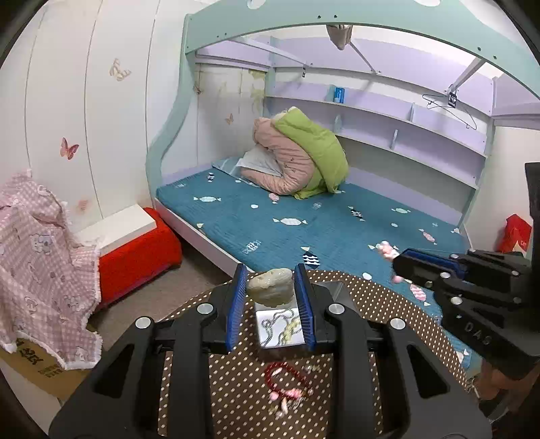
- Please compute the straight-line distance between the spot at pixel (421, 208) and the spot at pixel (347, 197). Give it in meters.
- 0.64 m.
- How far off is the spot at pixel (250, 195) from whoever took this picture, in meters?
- 1.28 m.
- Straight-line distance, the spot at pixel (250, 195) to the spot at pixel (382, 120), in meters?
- 1.10 m.
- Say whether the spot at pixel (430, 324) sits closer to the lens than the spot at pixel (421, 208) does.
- Yes.
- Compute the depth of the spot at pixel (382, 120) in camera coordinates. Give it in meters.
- 1.22 m.
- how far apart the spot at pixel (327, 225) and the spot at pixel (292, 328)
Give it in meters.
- 0.83 m.
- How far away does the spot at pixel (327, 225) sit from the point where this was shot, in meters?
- 1.07 m.
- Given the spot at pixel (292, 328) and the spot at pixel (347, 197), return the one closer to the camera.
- The spot at pixel (292, 328).
